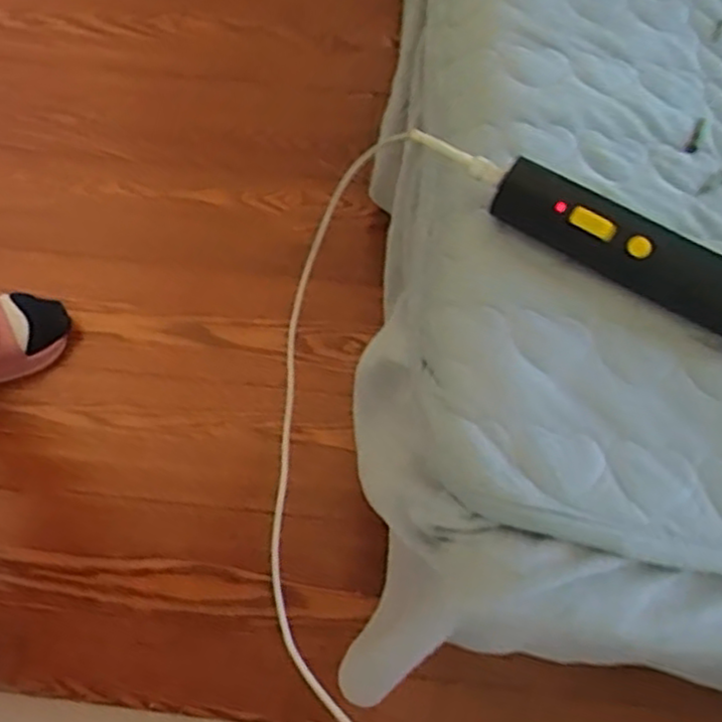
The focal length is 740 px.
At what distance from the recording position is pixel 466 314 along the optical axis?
39.9 cm

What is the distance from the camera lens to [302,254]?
894 millimetres

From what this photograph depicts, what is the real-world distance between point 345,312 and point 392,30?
430mm

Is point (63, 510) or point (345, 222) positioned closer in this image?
point (63, 510)

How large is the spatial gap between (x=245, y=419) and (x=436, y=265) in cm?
46.2

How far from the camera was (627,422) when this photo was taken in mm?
368

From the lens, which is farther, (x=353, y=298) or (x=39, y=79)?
(x=39, y=79)

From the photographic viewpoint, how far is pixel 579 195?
39.2 centimetres

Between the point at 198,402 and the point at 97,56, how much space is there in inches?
21.54

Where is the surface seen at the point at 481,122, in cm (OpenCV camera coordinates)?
(7.5, -14.8, 45.7)

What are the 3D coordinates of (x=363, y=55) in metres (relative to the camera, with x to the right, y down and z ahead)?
(0.003, -0.425, 1.019)

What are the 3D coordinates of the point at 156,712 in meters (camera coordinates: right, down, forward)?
(-0.204, 0.351, 0.736)

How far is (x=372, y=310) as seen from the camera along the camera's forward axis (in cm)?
90.1

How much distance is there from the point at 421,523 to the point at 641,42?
0.343 meters

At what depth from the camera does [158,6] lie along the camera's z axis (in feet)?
3.434

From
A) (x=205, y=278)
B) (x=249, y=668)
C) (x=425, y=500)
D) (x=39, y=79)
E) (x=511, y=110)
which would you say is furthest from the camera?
(x=39, y=79)

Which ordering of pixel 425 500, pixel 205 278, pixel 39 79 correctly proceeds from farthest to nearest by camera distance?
pixel 39 79 > pixel 205 278 > pixel 425 500

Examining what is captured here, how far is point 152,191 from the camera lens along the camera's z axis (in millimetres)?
945

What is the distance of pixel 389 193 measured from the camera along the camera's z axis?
89.2cm

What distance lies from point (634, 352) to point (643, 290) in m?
0.035

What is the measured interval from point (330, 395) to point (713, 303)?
20.19 inches

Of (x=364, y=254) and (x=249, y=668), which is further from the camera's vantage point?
(x=364, y=254)

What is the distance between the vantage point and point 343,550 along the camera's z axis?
797mm
